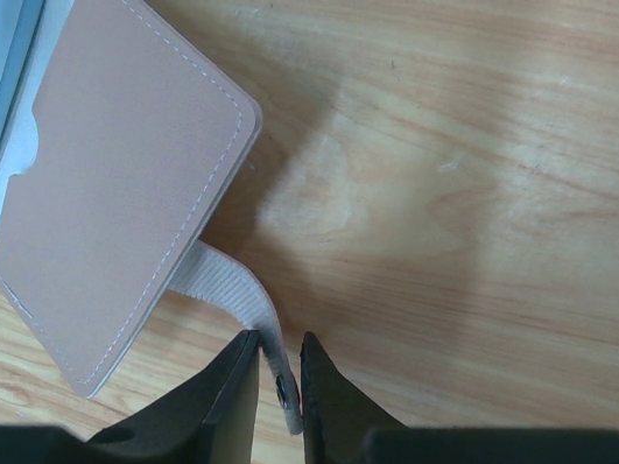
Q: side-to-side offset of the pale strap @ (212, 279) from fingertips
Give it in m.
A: For the pale strap @ (212, 279): 0.019 m left.
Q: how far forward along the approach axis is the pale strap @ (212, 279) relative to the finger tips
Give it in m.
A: Around 0.014 m forward.
